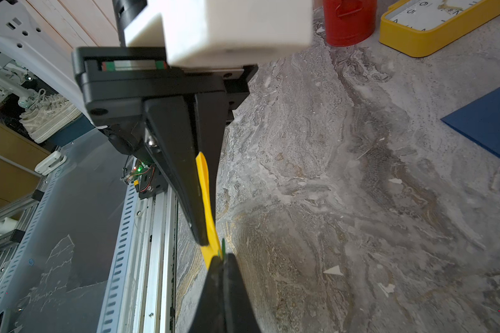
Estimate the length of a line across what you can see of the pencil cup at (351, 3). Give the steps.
True size ≈ 9.6 cm
Endpoints: (323, 2), (376, 5)
Size in pixels = √((376 − 323)² + (5 − 2)²) = 53 px
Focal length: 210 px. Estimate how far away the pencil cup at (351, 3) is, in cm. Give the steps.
Distance from the camera = focal length × true size ÷ size in pixels = 210 × 9.6 ÷ 53 = 38.0 cm
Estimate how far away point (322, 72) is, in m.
0.42
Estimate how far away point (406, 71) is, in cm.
34.4
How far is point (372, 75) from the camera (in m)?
0.37
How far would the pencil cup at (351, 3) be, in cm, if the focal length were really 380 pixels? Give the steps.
Distance from the camera = focal length × true size ÷ size in pixels = 380 × 9.6 ÷ 53 = 68.8 cm
